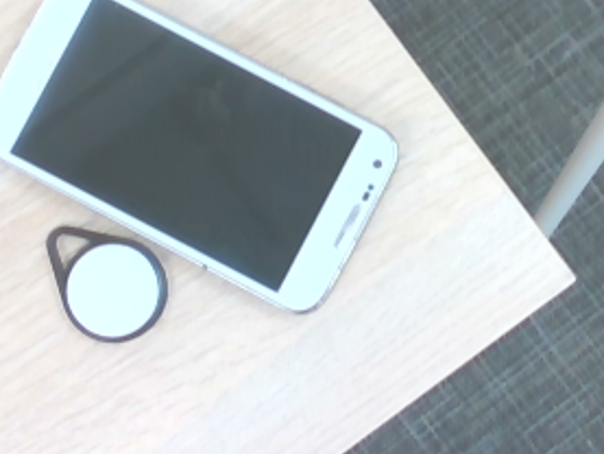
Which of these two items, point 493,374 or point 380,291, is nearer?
point 380,291

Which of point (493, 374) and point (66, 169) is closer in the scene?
point (66, 169)

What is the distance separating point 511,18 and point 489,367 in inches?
12.33

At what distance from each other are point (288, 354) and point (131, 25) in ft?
0.393

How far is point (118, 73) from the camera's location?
43.6cm

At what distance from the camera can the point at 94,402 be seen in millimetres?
441

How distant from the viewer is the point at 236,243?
43.2 centimetres

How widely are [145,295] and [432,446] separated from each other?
2.496 ft

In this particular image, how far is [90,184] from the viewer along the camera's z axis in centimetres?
43.7

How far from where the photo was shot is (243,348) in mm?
437

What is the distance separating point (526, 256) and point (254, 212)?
0.090 metres

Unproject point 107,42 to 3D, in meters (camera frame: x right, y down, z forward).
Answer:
(-0.064, -0.061, 0.436)

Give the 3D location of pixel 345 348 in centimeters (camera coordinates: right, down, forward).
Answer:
(1.4, 4.0, 43.3)

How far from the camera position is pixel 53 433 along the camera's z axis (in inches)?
17.41

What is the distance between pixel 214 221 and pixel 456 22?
78.9 centimetres

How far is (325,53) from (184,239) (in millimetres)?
77

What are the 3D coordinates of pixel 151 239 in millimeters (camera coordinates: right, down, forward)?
(-49, 4, 437)

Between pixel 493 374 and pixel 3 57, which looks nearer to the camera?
pixel 3 57

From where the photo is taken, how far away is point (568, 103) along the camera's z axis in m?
1.176

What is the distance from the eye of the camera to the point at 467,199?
43.1cm

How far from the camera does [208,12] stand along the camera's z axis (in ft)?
1.449
